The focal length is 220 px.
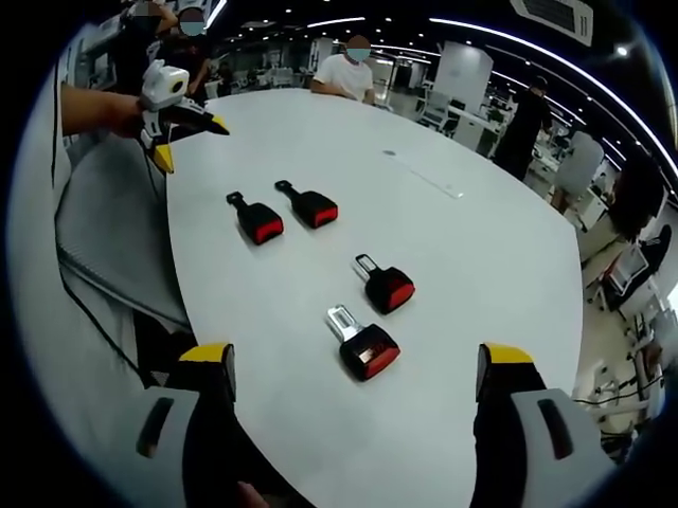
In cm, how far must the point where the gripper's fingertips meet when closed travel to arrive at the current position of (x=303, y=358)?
12.3

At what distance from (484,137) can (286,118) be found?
10.292 feet

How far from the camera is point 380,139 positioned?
2.654ft

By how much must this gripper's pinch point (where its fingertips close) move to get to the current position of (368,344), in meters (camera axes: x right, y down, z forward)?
(0.019, 0.034, 0.096)

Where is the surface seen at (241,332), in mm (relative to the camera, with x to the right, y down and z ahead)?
(-121, 93, 229)

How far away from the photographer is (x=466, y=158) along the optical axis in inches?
37.36

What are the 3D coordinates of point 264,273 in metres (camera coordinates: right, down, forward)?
(-0.112, 0.028, 0.294)

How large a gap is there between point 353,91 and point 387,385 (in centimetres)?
191.2

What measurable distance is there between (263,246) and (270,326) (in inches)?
5.32

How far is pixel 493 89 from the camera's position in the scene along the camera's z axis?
3179mm

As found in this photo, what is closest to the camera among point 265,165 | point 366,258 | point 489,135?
point 366,258

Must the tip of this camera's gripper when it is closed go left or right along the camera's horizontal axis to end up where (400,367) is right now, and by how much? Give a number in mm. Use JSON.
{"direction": "right", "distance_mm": 60}

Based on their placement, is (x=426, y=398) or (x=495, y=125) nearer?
(x=426, y=398)

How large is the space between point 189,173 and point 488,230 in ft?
2.577

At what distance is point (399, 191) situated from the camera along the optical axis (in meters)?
0.528

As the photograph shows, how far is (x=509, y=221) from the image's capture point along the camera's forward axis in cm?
55.7

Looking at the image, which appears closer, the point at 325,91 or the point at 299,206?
the point at 299,206

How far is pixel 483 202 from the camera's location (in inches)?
23.83

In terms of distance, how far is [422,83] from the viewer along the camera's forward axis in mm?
4270

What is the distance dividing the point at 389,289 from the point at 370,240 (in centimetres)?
12.4

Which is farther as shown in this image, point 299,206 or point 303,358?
point 299,206

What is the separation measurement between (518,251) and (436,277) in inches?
12.67

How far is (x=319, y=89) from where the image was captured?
4.611 feet

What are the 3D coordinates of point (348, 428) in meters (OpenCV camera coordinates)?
(0.002, 0.177, 0.176)

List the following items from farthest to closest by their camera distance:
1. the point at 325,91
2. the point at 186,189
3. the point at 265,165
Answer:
the point at 325,91, the point at 265,165, the point at 186,189

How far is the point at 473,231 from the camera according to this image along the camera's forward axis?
0.466 meters

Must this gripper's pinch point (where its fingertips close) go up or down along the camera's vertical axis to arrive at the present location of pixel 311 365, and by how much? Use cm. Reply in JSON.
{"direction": "down", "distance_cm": 6.0}
